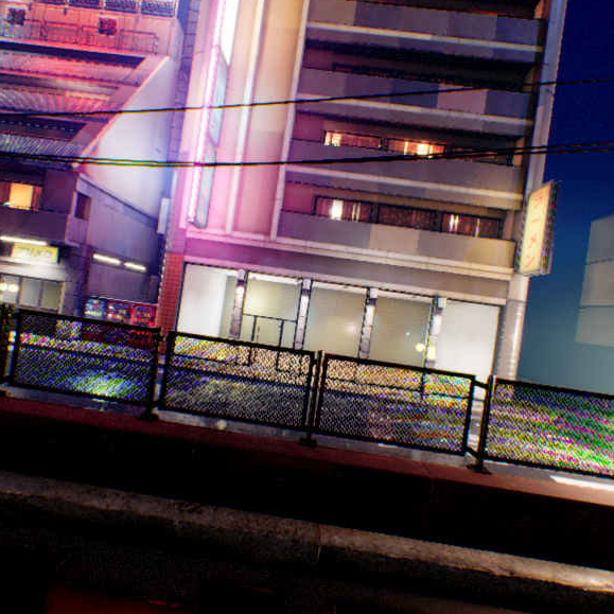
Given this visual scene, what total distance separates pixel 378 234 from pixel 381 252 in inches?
30.9

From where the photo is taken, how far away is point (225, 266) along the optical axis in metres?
15.0

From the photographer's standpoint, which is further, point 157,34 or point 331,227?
point 157,34

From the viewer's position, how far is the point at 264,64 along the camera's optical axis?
14940 millimetres

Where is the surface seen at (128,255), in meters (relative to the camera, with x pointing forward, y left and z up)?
(18.87, 10.00, 2.92)

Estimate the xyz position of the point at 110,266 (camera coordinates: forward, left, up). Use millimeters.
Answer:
(17355, 10129, 2084)

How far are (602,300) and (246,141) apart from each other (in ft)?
77.9

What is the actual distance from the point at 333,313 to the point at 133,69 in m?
18.7

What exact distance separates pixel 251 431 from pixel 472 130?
14876 millimetres

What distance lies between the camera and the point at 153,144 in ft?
65.0

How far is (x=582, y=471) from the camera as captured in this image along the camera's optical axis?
482cm

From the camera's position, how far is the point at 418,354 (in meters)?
22.1

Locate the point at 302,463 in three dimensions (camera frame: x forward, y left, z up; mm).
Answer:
(4259, 56, -1970)

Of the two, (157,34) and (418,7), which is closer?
(418,7)

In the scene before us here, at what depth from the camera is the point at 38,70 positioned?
61.5 feet

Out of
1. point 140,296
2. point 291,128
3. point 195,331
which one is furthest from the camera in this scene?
point 140,296

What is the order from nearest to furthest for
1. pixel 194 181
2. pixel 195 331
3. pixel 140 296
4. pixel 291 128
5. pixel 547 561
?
pixel 547 561 < pixel 194 181 < pixel 291 128 < pixel 195 331 < pixel 140 296

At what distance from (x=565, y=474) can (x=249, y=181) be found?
14.6 m

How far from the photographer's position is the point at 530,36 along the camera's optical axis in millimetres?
14523

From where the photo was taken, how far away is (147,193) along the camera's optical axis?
20.0m

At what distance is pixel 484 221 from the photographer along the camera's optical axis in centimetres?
1611

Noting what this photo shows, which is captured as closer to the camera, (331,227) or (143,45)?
(331,227)

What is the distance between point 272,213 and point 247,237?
1.49 metres
